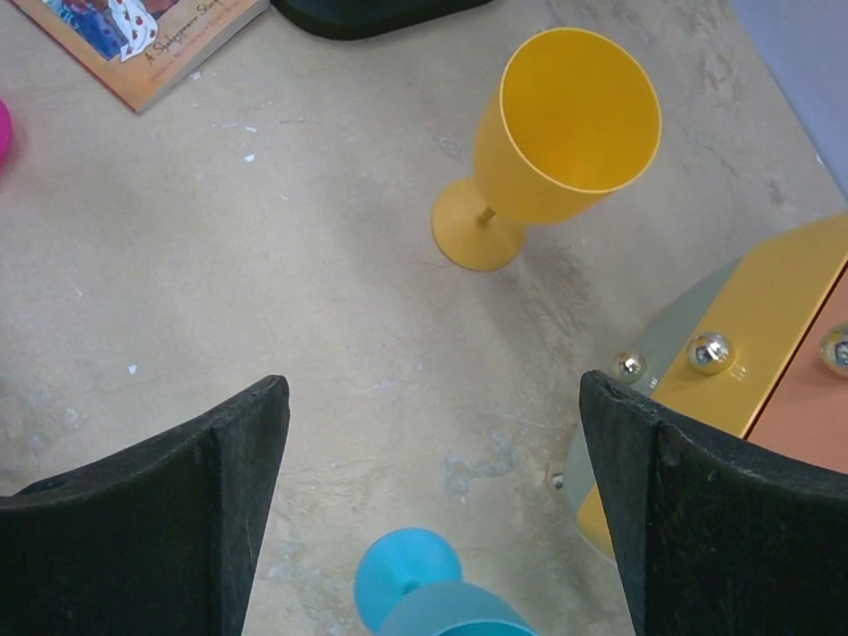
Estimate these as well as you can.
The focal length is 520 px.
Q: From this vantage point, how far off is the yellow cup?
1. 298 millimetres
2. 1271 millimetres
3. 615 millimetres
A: 1. 298 millimetres
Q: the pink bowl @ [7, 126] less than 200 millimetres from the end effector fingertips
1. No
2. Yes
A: 1. No
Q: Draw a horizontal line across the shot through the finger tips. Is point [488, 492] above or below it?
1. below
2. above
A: 1. below
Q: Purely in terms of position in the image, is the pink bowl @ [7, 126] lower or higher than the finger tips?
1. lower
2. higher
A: 2. higher
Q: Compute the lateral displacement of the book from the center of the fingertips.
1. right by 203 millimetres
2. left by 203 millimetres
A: 2. left by 203 millimetres
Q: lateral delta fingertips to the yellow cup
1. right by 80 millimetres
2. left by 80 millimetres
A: 1. right by 80 millimetres
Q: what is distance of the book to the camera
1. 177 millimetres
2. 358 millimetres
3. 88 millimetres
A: 2. 358 millimetres
